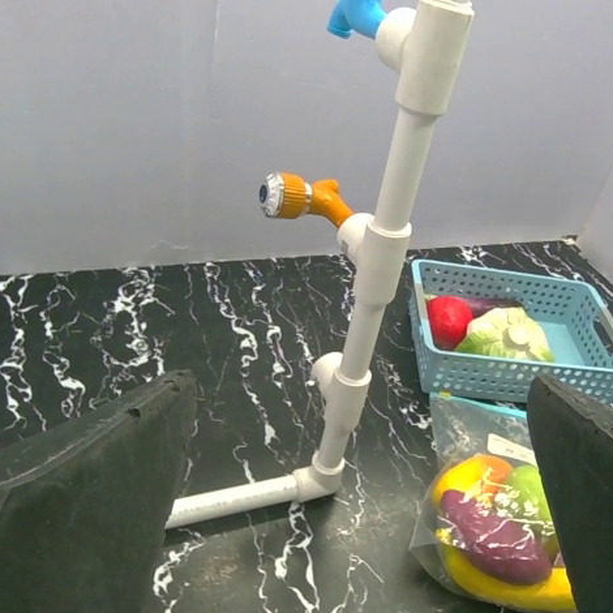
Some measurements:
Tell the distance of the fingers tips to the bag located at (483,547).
41.3 centimetres.
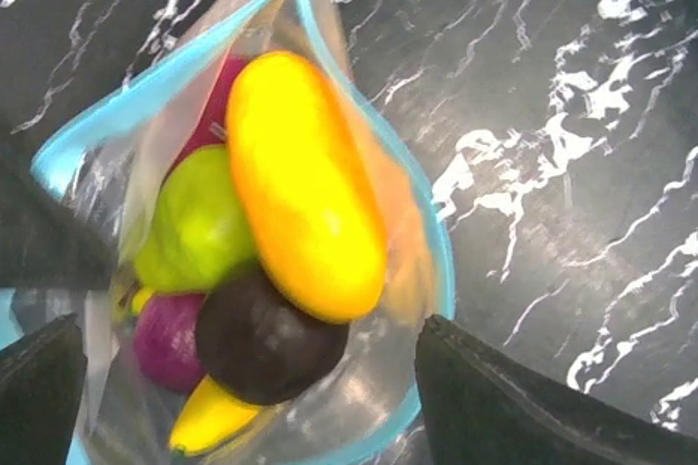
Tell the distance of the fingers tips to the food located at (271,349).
11.0 centimetres.
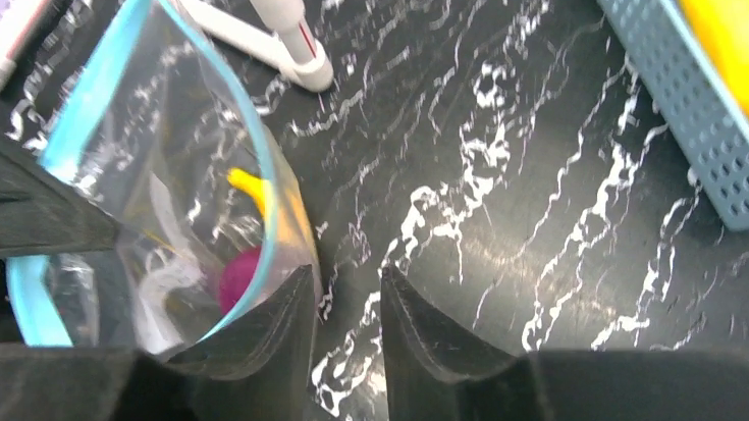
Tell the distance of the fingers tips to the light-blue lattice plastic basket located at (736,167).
32.4 centimetres.
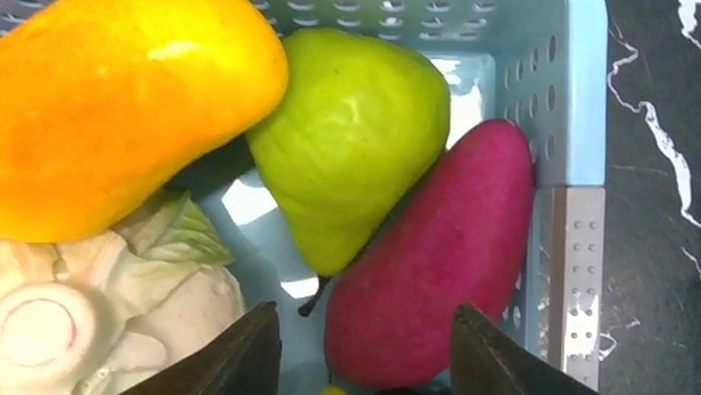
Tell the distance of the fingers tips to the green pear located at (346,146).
6.3 centimetres.
